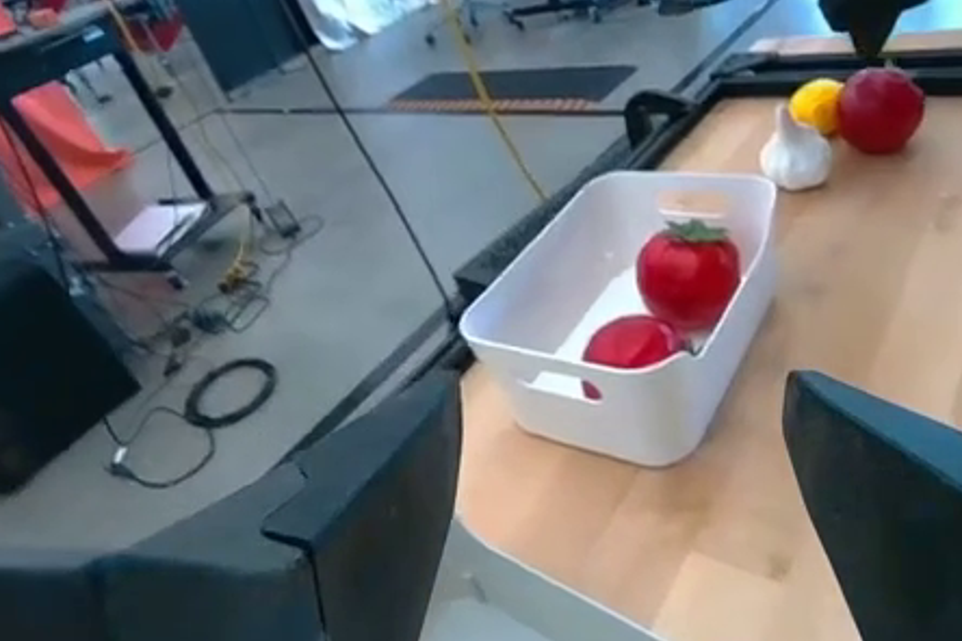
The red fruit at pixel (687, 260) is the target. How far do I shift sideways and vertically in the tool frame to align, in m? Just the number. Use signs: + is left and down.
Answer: (-0.063, 0.067)
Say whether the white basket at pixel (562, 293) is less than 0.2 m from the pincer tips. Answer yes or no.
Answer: no
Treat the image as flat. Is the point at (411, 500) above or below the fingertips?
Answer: below
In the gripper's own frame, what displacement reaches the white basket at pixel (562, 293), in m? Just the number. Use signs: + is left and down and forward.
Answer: (0.010, 0.113, 0.367)
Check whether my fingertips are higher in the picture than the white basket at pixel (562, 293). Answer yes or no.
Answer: no
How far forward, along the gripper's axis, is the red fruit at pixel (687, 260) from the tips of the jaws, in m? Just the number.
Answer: 0.295
